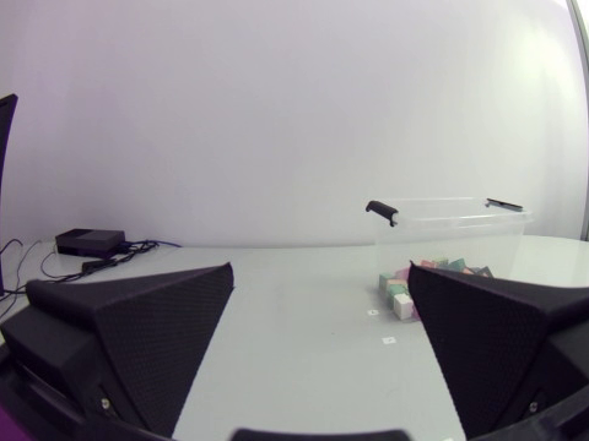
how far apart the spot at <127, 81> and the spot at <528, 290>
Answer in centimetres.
99.6
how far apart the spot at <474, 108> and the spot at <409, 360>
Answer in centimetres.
82.9
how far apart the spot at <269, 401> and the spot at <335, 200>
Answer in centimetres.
61.2
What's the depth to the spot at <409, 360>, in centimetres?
31.3
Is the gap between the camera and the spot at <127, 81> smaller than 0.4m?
No
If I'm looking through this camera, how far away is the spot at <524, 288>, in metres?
0.050
